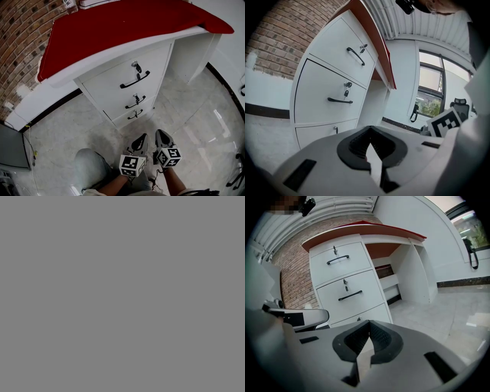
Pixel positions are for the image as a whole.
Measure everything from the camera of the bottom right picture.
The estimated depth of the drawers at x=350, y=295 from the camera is 10 in.
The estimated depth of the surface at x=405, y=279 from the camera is 27 in.
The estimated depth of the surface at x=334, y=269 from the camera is 10 in.
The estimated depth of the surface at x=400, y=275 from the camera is 29 in.
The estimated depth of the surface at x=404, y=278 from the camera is 27 in.
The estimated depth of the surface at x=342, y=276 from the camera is 10 in.
